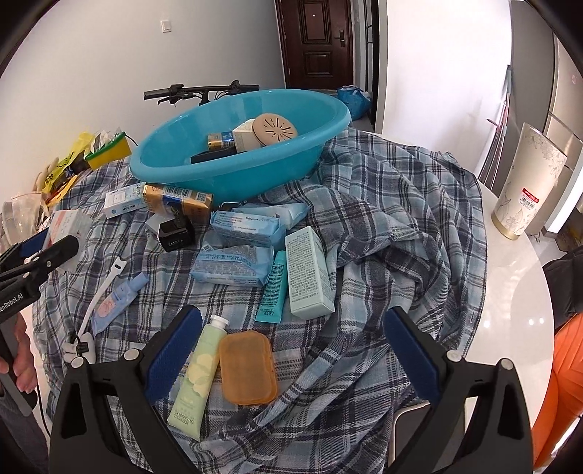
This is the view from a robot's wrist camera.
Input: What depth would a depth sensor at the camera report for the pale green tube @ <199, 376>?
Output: Depth: 14.8 centimeters.
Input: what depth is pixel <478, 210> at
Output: Somewhere near 25.8 centimeters.
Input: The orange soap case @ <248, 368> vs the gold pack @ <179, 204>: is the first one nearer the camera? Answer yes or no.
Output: Yes
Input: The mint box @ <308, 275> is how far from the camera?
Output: About 18.0 centimeters from the camera.
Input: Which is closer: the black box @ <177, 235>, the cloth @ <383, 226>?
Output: The cloth is closest.
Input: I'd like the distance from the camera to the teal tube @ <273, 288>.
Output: Estimated at 19.8 centimeters.
